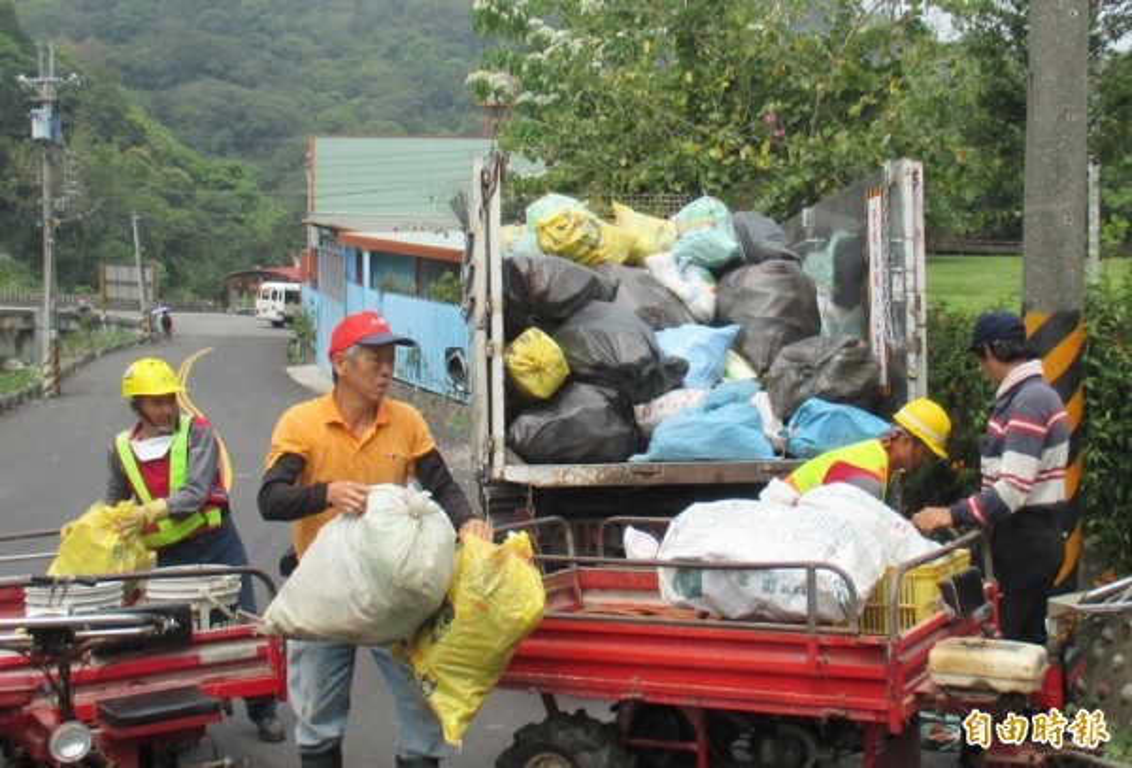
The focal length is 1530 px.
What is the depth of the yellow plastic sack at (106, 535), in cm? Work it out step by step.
Opposite edges: (52, 560), (153, 560)
Real size ≈ 39.5 cm
Size in pixels = 153 - 52 = 101 px
Distance = focal length × real size / size in pixels = 1530 × 39.5 / 101 = 598.4 cm
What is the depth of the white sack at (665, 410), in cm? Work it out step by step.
Opposite edges: (642, 435), (706, 391)
Real size ≈ 40.5 cm
Size in pixels = √((706 - 642)² + (435 - 391)²) = 78 px
Distance = focal length × real size / size in pixels = 1530 × 40.5 / 78 = 794.4 cm
